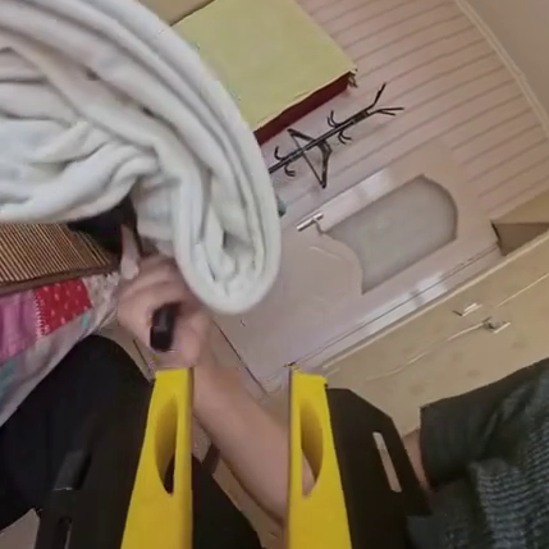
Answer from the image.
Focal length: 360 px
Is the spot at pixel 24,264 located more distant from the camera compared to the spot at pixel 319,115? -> no
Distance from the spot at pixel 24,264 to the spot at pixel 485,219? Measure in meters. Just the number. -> 3.24
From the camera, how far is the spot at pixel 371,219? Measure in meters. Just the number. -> 2.87
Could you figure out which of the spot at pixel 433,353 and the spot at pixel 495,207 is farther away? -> spot at pixel 495,207
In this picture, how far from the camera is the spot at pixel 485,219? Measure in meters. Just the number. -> 2.84
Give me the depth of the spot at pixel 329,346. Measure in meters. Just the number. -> 2.97
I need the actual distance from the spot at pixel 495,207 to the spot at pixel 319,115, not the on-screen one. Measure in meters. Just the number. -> 1.63
